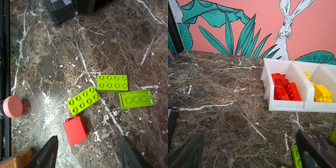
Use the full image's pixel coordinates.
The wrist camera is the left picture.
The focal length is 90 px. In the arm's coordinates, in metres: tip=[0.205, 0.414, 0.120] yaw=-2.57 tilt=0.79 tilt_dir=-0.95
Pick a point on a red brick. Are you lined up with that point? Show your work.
Red brick: at (75, 130)
Where the gripper would land if lowered straight down: (89, 130)
Offset right in the image: about -0.024 m
Offset up in the image: about 0.003 m
Image right, in the arm's axes = (cos(yaw), sin(yaw)) = (cos(-2.57), sin(-2.57)) = (-0.841, -0.541)
Image up, in the arm's axes = (-sin(yaw), cos(yaw)) = (0.541, -0.841)
Move = offset right * image right + offset up * image up = -0.024 * (-0.841, -0.541) + 0.003 * (0.541, -0.841) = (0.022, 0.010) m
Goal = tip + move = (0.205, 0.414) + (0.022, 0.010) = (0.227, 0.424) m
Length of the move = sqrt(0.022^2 + 0.010^2) = 0.024 m
Lined up (within 0.02 m)? 0.024 >= 0.02, so no
